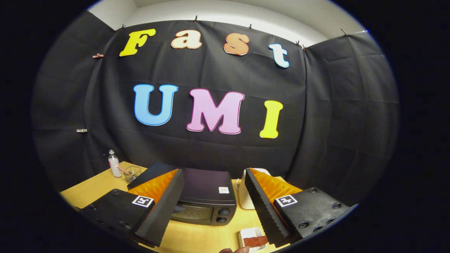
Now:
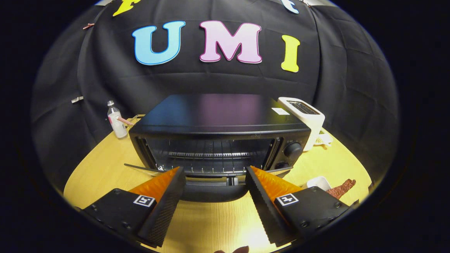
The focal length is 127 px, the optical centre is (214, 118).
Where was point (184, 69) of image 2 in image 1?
[173, 133]
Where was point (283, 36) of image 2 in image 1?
[265, 102]
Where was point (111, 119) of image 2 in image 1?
[110, 163]
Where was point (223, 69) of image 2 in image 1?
[205, 138]
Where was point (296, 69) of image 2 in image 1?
[275, 135]
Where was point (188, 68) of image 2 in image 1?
[176, 133]
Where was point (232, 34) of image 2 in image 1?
[216, 104]
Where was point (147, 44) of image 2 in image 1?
[144, 104]
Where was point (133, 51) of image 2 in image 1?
[133, 106]
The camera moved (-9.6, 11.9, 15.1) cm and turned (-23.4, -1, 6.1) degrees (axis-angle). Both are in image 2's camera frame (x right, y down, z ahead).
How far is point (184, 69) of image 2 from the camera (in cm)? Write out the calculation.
Same point in image 1: (173, 133)
Lens distortion: too large to triangulate
Estimated depth ≈ 61.3 cm
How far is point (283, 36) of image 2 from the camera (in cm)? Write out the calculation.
Same point in image 1: (265, 102)
Lens distortion: too large to triangulate
Estimated depth ≈ 55.1 cm
